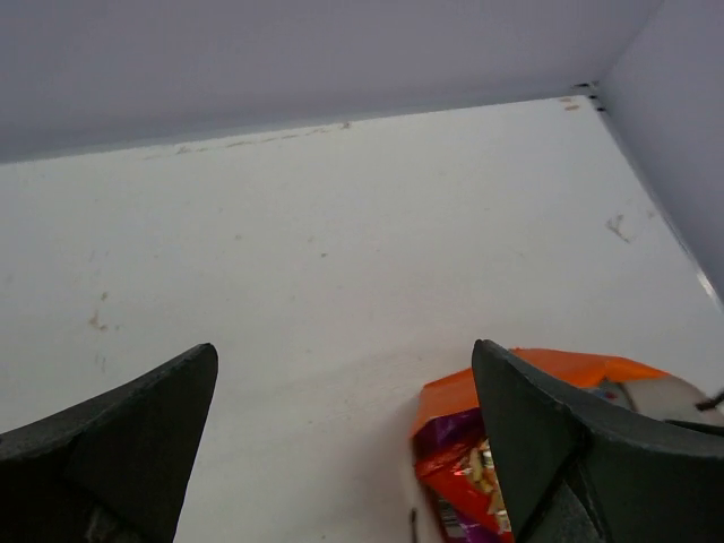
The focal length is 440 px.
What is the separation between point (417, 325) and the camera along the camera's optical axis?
544mm

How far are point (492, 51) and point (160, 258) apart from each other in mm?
555

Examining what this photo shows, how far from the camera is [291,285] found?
537mm

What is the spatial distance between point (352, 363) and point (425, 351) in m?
0.091

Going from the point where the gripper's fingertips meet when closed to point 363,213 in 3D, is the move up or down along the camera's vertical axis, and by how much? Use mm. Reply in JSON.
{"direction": "up", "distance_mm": 108}

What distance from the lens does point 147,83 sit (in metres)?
0.532

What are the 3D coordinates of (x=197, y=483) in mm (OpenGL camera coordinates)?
(-171, -207, -435)

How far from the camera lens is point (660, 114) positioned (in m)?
0.720

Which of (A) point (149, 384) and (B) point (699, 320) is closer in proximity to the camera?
(A) point (149, 384)

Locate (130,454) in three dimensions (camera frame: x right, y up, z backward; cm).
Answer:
(-5.0, -3.8, -9.2)

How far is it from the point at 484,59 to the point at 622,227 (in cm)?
33.1

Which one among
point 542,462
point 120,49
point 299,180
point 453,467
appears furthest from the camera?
point 299,180

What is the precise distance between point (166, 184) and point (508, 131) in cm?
51.6

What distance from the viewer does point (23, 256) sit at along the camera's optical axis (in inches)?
19.60

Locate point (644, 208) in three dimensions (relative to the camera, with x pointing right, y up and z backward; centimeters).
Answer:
(43.2, 10.4, -68.6)

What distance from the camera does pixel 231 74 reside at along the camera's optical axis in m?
0.558

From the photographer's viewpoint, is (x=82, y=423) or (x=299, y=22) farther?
(x=299, y=22)

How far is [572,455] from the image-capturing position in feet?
0.261

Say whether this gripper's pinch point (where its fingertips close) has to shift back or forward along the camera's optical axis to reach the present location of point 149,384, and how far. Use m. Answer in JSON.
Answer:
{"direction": "back", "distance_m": 0.044}

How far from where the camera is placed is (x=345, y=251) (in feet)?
1.865

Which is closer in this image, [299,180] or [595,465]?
[595,465]

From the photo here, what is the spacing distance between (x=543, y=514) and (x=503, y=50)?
2.332 ft

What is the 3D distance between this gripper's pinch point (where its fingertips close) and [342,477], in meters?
0.364

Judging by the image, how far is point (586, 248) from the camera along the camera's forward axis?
0.635 metres

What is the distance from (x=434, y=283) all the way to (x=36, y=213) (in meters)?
0.493

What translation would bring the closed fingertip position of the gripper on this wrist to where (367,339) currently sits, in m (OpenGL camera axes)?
(0.005, -0.052, -0.377)

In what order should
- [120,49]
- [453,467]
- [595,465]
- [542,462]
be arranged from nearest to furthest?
1. [595,465]
2. [542,462]
3. [453,467]
4. [120,49]
